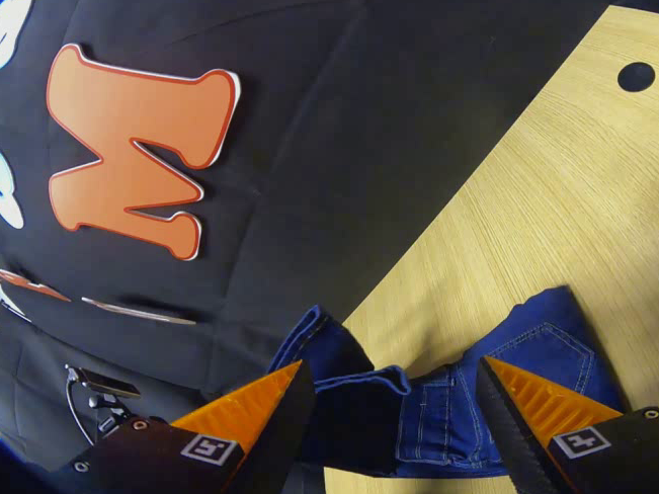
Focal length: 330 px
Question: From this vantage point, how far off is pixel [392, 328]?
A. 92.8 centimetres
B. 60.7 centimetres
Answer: B. 60.7 centimetres

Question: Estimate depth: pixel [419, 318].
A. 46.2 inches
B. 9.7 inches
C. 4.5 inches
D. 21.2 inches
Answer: D. 21.2 inches

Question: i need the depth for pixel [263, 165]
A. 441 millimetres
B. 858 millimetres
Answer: A. 441 millimetres

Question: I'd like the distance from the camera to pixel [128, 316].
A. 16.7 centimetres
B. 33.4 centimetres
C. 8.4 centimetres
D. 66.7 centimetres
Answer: D. 66.7 centimetres

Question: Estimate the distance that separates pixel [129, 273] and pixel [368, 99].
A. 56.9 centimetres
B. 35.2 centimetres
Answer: A. 56.9 centimetres

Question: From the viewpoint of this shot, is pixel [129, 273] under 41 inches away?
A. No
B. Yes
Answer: B. Yes

